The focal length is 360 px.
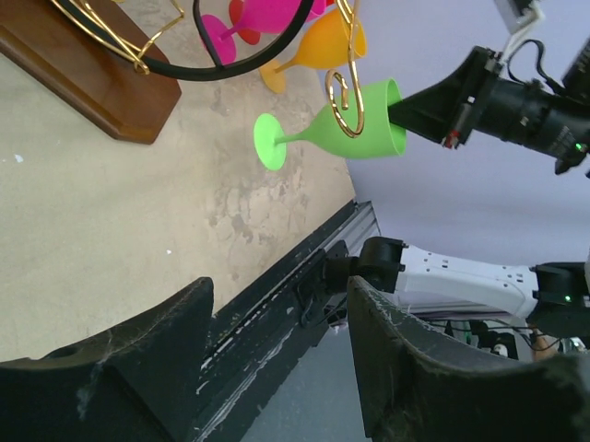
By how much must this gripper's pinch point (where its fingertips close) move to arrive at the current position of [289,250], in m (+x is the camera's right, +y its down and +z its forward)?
(-0.010, 0.018, 0.453)

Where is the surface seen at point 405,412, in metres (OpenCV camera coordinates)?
(0.021, 0.037, 0.069)

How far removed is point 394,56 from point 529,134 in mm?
451

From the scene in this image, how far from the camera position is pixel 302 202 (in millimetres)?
656

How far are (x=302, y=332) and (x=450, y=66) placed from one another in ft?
1.875

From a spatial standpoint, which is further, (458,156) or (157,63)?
(458,156)

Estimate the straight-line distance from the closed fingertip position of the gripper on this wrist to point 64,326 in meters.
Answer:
0.262

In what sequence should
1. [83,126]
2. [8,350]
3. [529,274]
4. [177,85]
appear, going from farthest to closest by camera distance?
[529,274], [177,85], [83,126], [8,350]

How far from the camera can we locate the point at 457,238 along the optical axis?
81.5cm

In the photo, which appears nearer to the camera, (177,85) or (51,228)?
(51,228)

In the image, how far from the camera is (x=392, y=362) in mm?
77

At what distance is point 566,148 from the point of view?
35.3cm

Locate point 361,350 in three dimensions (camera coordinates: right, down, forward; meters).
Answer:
(0.019, 0.039, 0.112)

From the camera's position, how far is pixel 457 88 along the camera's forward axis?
36.9 cm

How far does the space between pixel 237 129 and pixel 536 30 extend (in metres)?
0.532

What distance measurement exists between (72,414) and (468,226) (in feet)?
2.772

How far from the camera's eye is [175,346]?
0.316ft

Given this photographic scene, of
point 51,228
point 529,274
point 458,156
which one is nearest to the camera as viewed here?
point 51,228

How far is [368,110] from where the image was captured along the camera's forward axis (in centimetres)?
37.1

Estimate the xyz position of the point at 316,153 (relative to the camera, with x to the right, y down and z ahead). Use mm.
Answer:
(35, -144, 727)

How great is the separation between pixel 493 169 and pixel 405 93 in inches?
9.44

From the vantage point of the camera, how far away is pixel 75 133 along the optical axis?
1.125 ft

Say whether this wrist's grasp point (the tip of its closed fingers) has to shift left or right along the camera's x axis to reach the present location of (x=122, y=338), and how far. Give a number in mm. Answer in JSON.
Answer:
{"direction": "left", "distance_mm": 33}

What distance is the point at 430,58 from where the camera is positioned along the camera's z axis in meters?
0.701

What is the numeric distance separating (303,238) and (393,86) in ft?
1.046

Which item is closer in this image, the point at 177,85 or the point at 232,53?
the point at 177,85

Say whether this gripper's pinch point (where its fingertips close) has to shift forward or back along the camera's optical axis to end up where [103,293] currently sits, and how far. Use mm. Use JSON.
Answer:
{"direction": "forward", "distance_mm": 193}
